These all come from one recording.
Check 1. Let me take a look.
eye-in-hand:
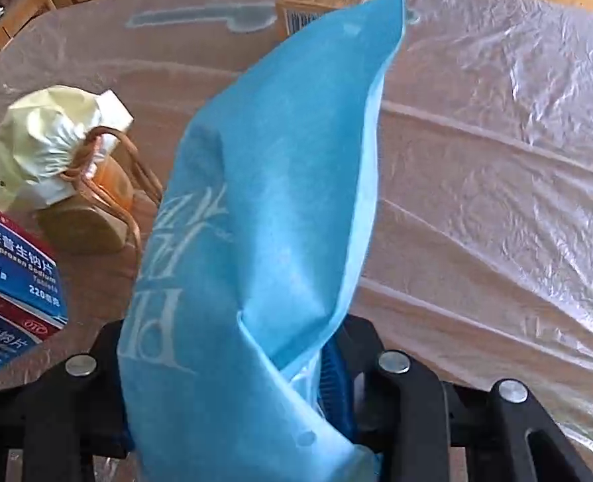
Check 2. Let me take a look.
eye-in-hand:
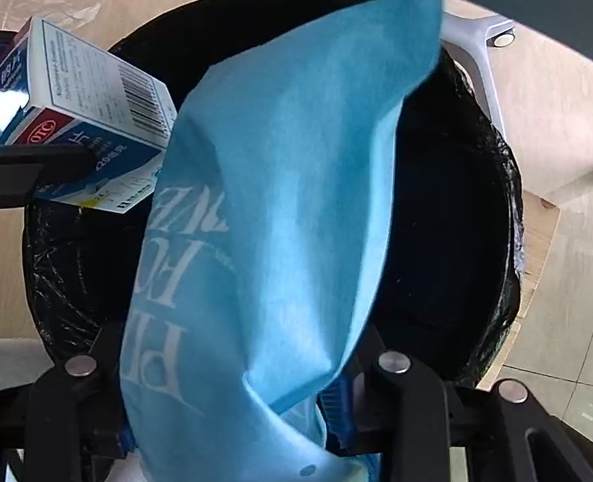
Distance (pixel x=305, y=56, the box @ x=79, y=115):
8 centimeters
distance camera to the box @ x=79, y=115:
11 centimeters
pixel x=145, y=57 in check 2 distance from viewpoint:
19 centimeters
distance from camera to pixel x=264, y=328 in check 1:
7 centimeters
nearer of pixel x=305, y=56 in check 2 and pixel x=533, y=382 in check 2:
Pixel x=305, y=56 in check 2
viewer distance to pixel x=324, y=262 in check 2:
7 centimeters
